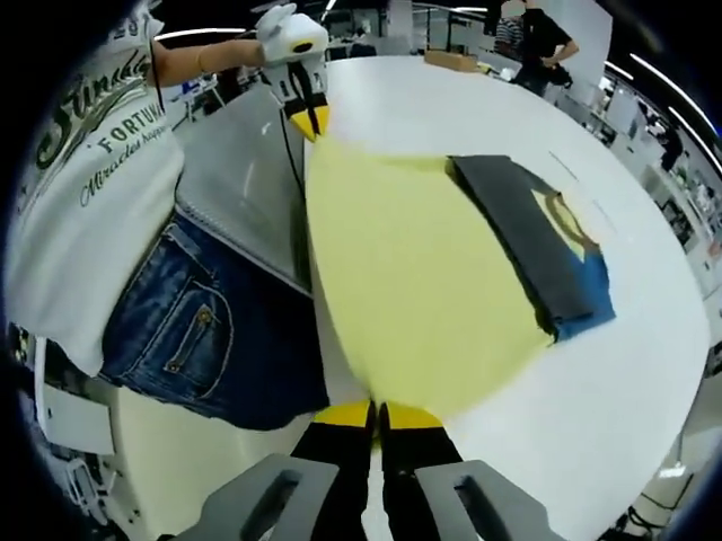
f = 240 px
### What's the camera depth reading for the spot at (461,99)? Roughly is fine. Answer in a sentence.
The spot at (461,99) sits 21 inches from the camera.

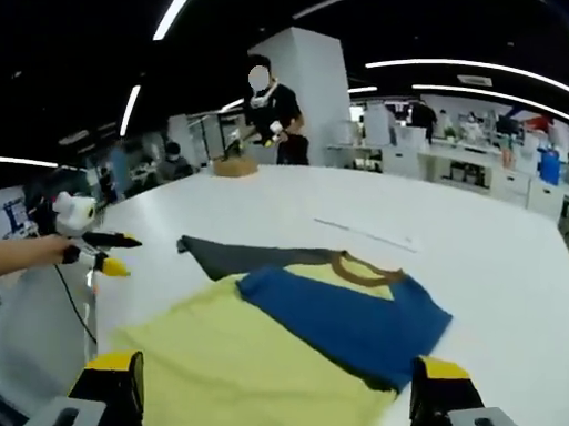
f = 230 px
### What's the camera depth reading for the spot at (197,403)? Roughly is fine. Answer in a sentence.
The spot at (197,403) sits 7 inches from the camera.

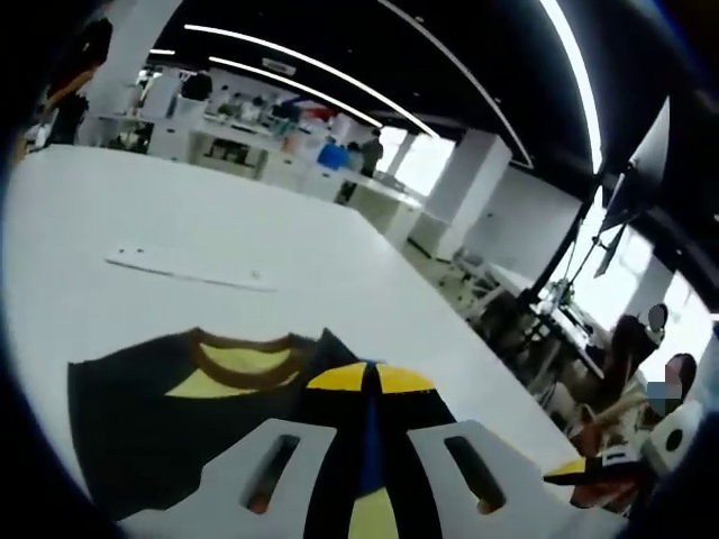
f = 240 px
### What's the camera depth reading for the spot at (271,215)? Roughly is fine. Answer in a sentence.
The spot at (271,215) sits 23 inches from the camera.

